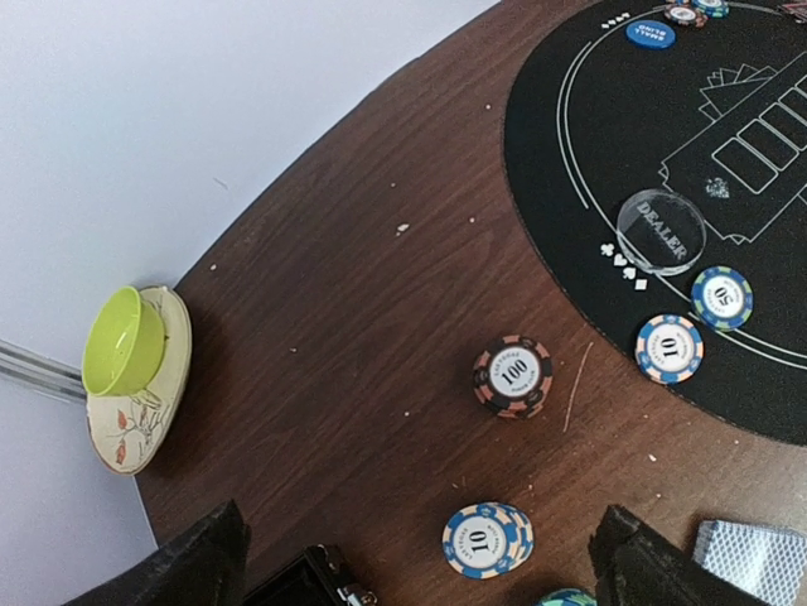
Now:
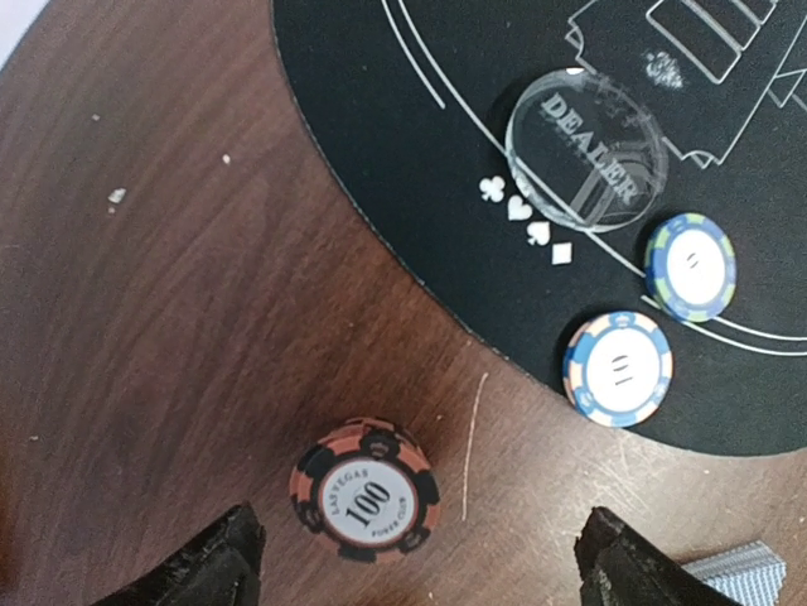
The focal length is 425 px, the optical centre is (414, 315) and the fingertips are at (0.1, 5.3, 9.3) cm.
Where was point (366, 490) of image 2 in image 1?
[515, 364]
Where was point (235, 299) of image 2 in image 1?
[464, 287]
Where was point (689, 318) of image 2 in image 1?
[718, 327]
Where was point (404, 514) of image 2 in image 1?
[531, 380]
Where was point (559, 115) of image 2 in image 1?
[646, 212]
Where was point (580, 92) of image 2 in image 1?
[659, 201]
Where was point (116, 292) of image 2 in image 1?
[392, 274]
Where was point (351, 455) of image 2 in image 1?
[513, 344]
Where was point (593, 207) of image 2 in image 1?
[660, 261]
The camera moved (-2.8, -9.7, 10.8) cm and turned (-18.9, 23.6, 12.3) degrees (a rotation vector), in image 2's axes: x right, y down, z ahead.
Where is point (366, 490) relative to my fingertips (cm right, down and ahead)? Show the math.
In image 1: (515, 364)
Lens distortion: small
Without the rotation = (515, 364) rotated by (18.9, -23.6, -12.3) degrees = (330, 218)
Shift in y = 218 - 490 = -272 px
Pixels from centre = 218 - 315 = -97 px
Depth = (focal length * move down - pixels from centre * move ahead) / shift = (425 * (-9.7) - (-97) * 10.8) / (-272) = (-4122.5 - (-1047.6)) / (-272) = -3074.9 / (-272) = 11.3 cm
Right of the camera ~ -1.4 cm
Down from the camera ~ 5.0 cm
From the fingertips = (right, down, depth) - fingertips = (-1.4, 5.0, 11.3) - (0.1, 5.3, 9.3) = (-1.5, -0.3, 2.0) cm
Between the fingers? no
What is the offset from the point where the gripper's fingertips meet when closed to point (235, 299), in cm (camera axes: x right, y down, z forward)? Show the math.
In image 1: (464, 287)
Lens distortion: small
Without the rotation = (464, 287) rotated by (18.9, -23.6, -12.3) degrees = (256, 141)
Shift in y = 141 - 299 = -158 px
Pixels from centre = 141 - 315 = -174 px
Depth = (focal length * move down - pixels from centre * move ahead) / shift = (425 * (-9.7) - (-174) * 10.8) / (-158) = (-4122.5 - (-1879.2)) / (-158) = -2243.3 / (-158) = 14.2 cm
Right of the camera ~ -6.4 cm
Down from the camera ~ -0.6 cm
From the fingertips = (right, down, depth) - fingertips = (-6.4, -0.6, 14.2) - (0.1, 5.3, 9.3) = (-6.5, -5.9, 4.9) cm
Between the fingers? no
